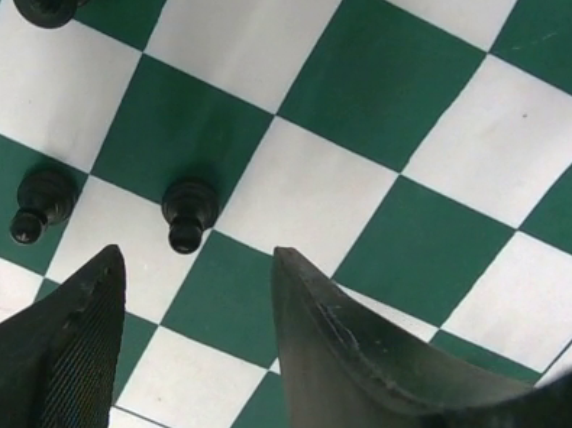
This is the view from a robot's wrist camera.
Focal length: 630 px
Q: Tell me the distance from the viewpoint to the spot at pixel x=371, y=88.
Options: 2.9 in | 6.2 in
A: 6.2 in
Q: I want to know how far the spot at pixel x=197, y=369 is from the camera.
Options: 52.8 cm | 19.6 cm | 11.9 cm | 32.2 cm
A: 19.6 cm
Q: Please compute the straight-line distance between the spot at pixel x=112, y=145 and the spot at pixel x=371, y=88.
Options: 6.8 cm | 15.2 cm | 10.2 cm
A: 6.8 cm
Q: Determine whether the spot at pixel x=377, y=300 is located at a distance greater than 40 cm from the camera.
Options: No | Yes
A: No
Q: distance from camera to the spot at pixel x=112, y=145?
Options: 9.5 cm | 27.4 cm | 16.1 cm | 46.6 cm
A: 16.1 cm
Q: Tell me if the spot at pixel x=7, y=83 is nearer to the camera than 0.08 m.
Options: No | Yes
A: No
